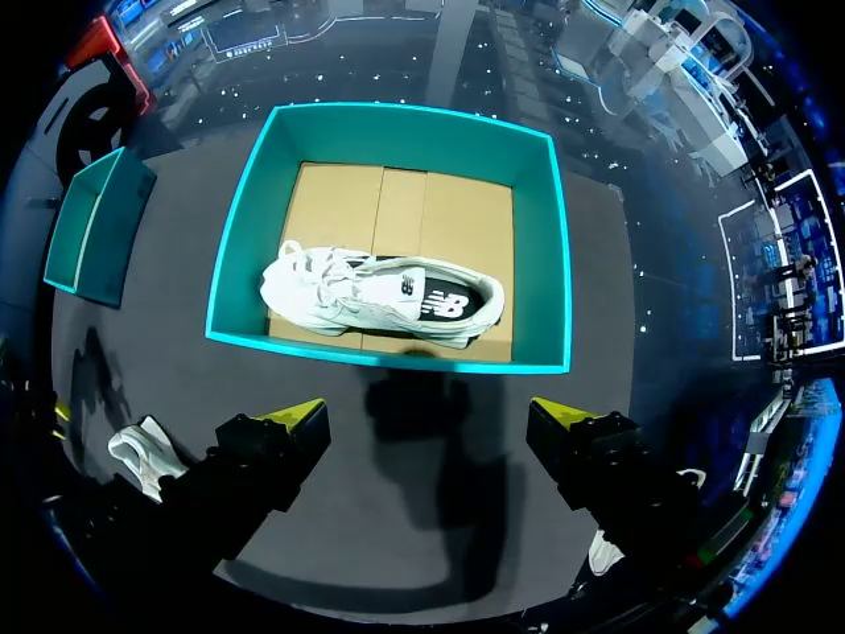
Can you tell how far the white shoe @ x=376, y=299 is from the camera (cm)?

27.9 cm

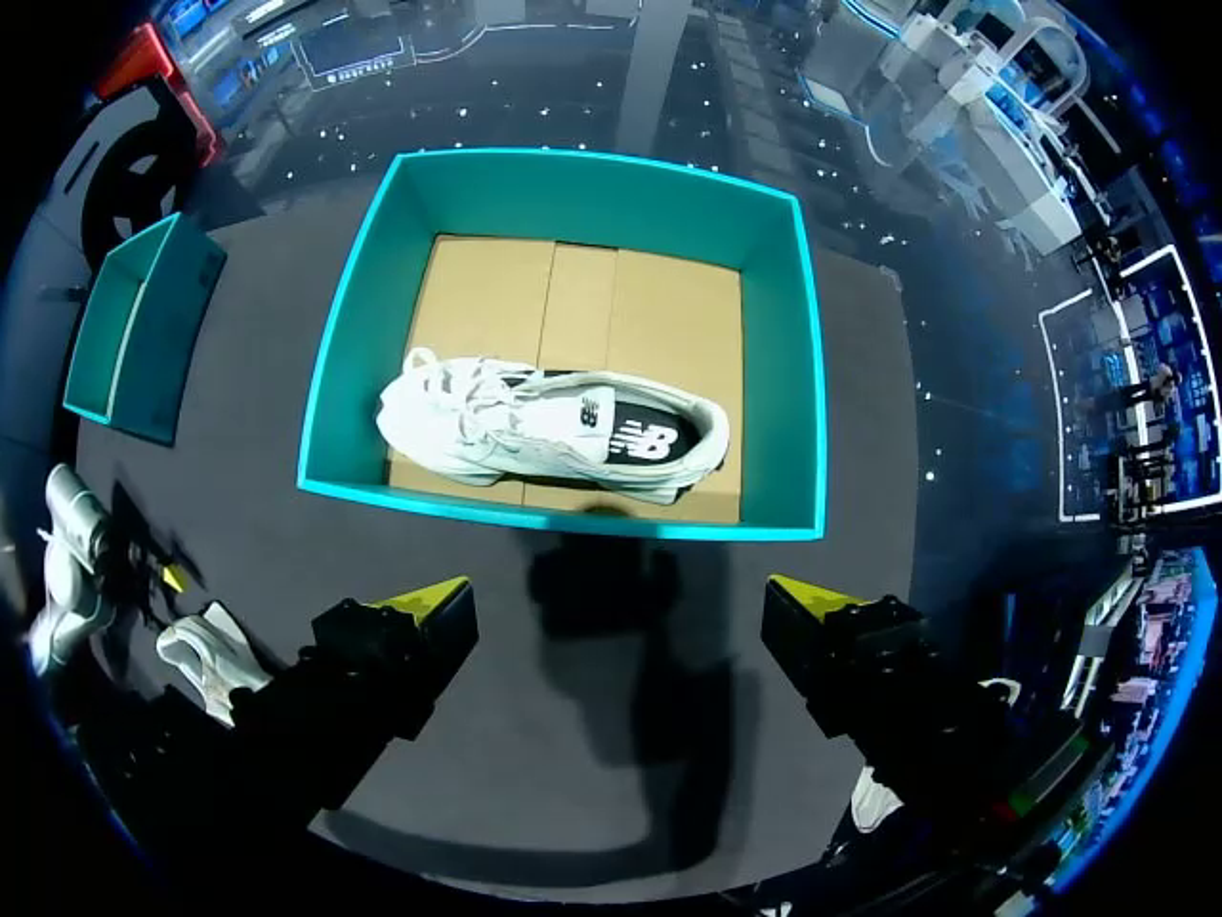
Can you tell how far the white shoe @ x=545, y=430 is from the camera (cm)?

27.9 cm

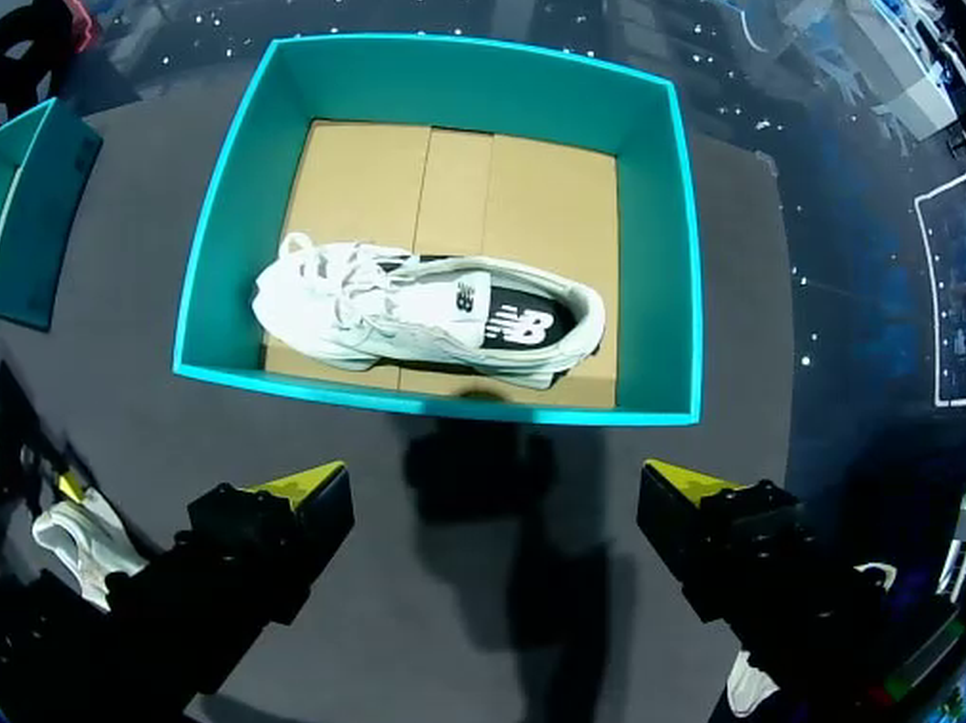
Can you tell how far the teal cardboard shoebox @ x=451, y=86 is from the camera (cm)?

33.7 cm

